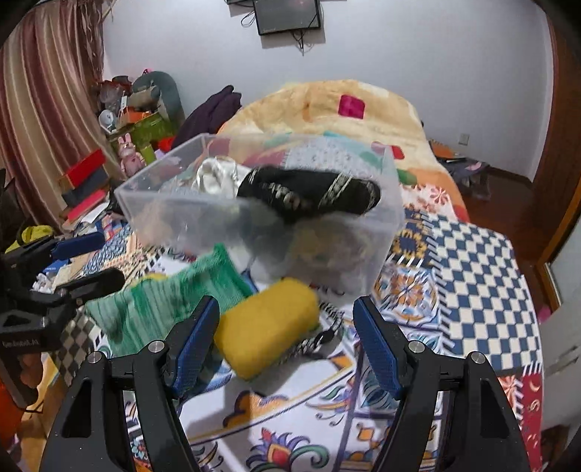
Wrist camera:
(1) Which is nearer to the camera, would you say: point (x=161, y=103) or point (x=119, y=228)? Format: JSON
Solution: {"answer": "point (x=119, y=228)"}
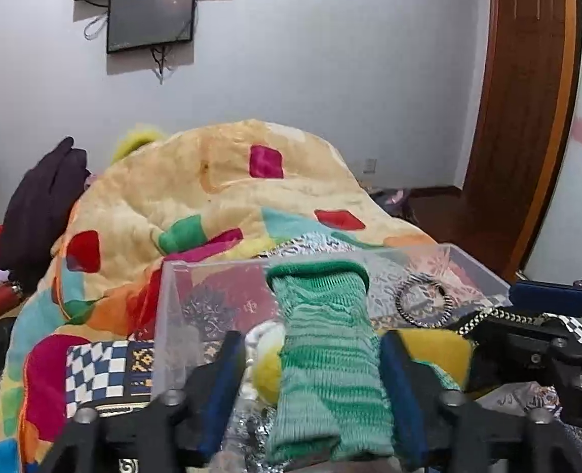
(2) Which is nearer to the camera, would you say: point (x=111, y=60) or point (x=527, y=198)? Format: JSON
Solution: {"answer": "point (x=111, y=60)"}
